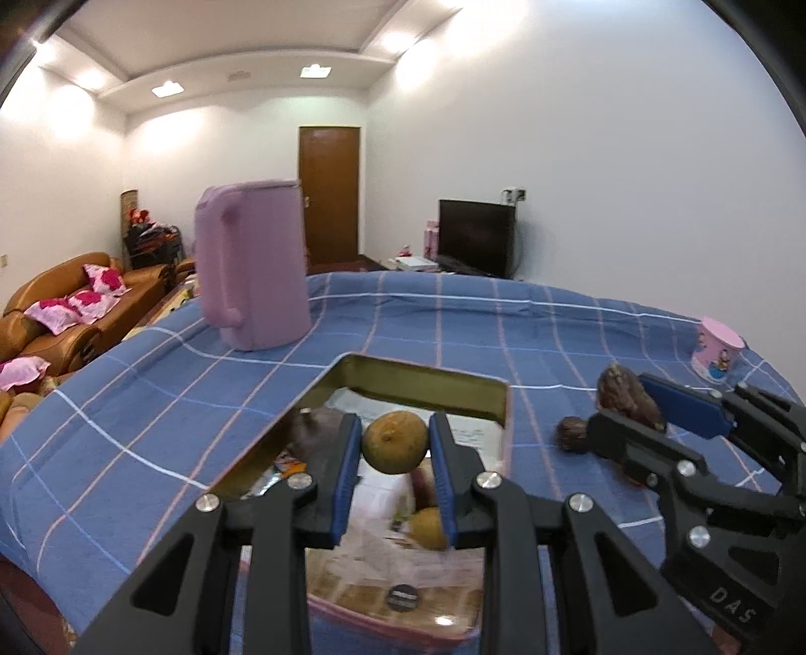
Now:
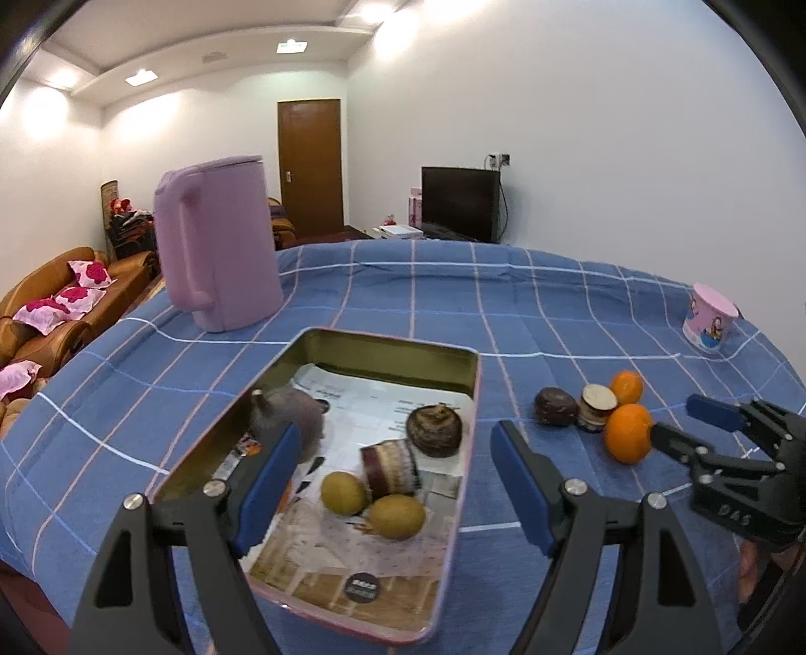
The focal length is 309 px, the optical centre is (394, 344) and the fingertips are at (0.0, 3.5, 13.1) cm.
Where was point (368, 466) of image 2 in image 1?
[412, 483]
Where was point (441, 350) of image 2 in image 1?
[473, 380]
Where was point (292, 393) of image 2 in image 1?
[334, 413]
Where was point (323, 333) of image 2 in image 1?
[359, 359]
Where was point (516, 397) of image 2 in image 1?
[538, 425]
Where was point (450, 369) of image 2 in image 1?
[479, 398]
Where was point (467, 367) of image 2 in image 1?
[496, 396]
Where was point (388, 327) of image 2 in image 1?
[416, 356]
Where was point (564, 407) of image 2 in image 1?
[583, 435]
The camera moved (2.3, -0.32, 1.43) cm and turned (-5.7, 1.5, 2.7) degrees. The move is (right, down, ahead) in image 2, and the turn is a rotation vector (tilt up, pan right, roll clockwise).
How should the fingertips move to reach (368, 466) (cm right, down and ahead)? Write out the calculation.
In image 1: (412, 483)
Lens distortion: too large to triangulate
Estimated depth ≈ 15.5 cm
Right of the camera ≈ -1.4 cm
Down from the camera ≈ 6.5 cm
Offset = (right, down, depth) - fingertips = (-1.4, 6.5, 15.5) - (0.0, 3.5, 13.1) = (-1.4, 3.0, 2.4) cm
Would closing now pinch that exact spot? no
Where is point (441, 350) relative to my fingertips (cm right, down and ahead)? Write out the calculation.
In image 1: (473, 380)
Lens distortion: too large to triangulate
Estimated depth ≈ 23.4 cm
Right of the camera = (x - centre x) * depth / focal length = (441 - 394) * 23.4 / 309 = 3.6 cm
Down from the camera = (y - centre y) * depth / focal length = (350 - 344) * 23.4 / 309 = 0.5 cm
Offset = (right, down, depth) - fingertips = (3.6, 0.5, 23.4) - (0.0, 3.5, 13.1) = (3.6, -3.0, 10.3) cm
Would closing now pinch that exact spot? no
